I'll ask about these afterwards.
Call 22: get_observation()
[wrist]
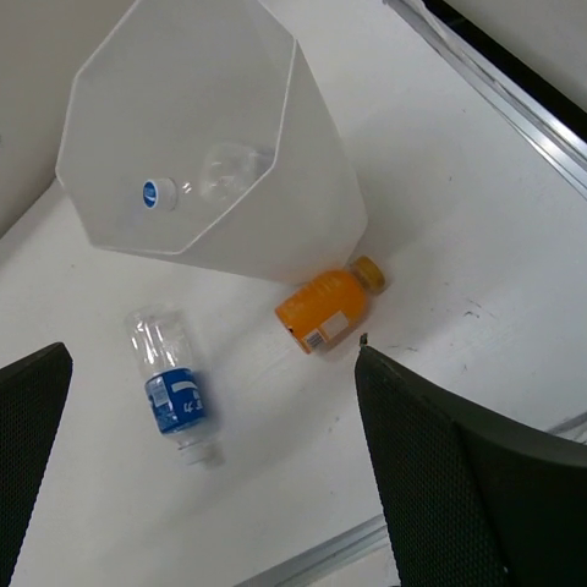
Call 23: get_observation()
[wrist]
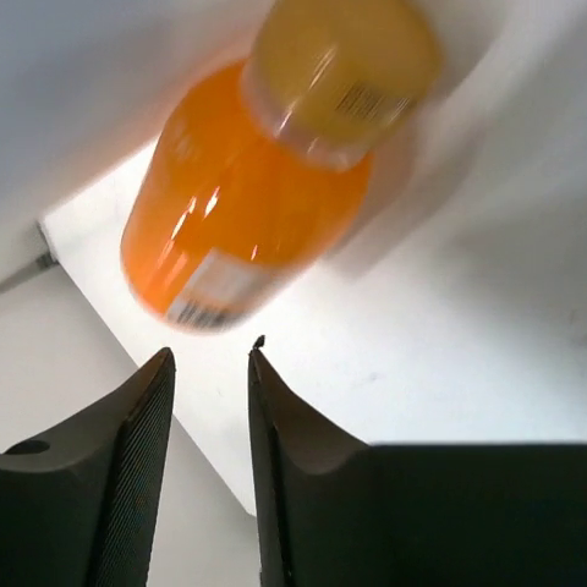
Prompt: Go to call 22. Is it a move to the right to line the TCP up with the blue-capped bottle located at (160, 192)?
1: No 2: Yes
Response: 1: No

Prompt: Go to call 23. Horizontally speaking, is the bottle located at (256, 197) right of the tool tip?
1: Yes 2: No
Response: 1: Yes

